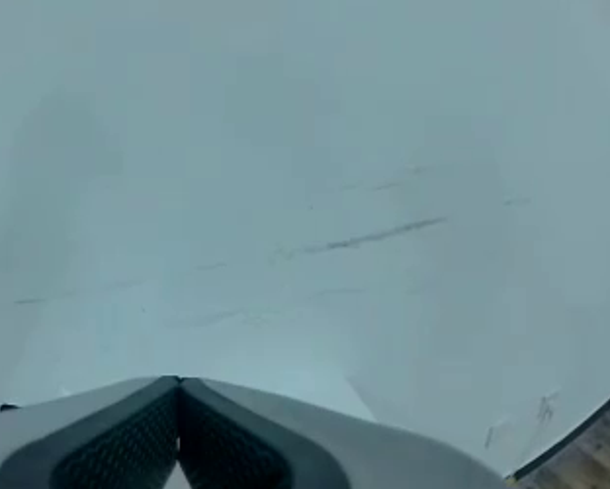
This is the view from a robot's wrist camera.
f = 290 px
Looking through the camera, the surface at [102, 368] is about 53.1 centimetres away.
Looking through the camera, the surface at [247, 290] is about 60.7 centimetres away.
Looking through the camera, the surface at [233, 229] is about 58.7 centimetres away.
